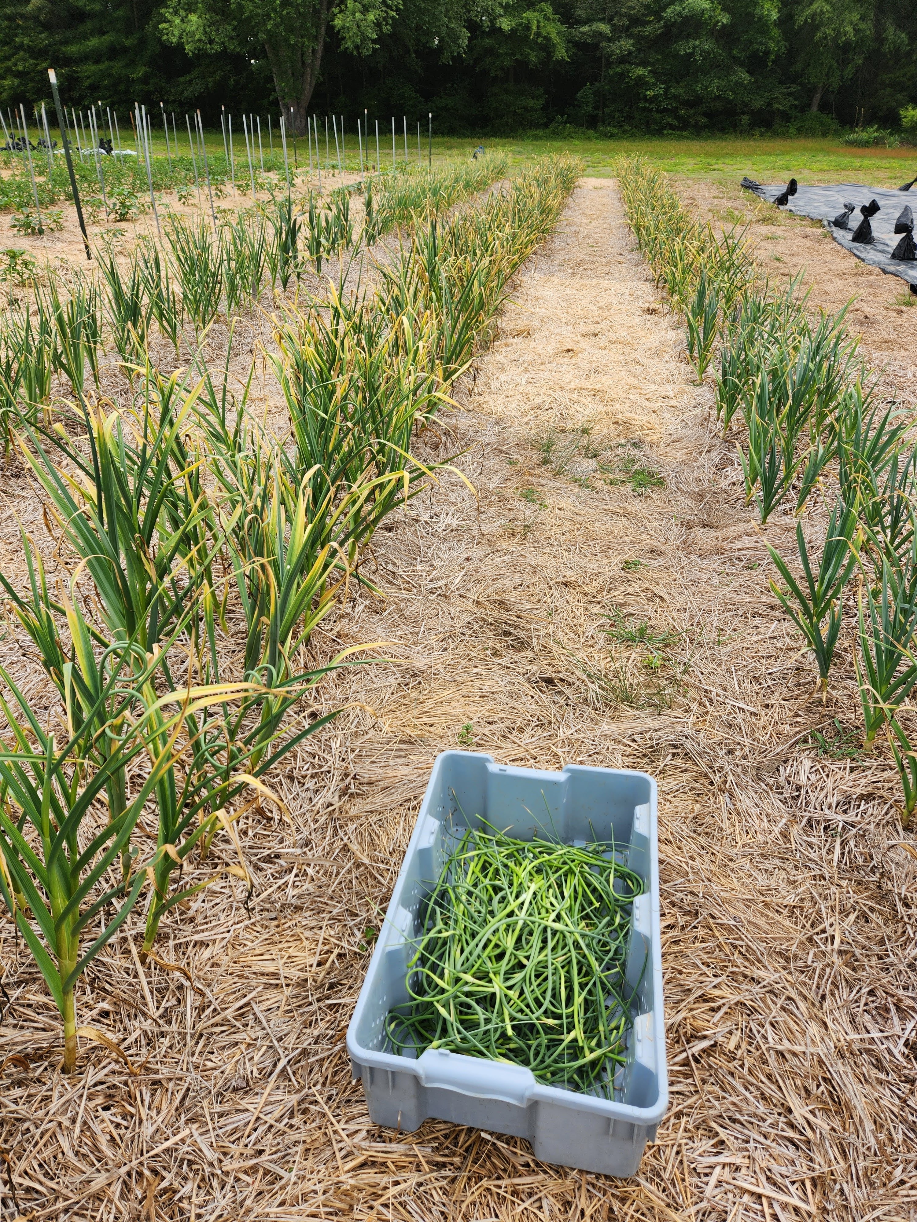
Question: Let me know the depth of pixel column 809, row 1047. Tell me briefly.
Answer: Depth: 1.60 meters.

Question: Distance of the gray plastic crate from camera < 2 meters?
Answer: Yep.

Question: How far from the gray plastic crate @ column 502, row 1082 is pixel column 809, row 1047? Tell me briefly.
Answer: approx 0.58 meters

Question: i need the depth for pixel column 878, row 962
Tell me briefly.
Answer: About 1.74 meters.

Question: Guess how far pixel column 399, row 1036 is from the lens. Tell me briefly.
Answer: Its depth is about 1.54 meters.

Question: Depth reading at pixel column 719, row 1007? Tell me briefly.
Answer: Estimated at 1.65 meters.

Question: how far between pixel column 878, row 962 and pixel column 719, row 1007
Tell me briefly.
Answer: 0.32 meters or so.

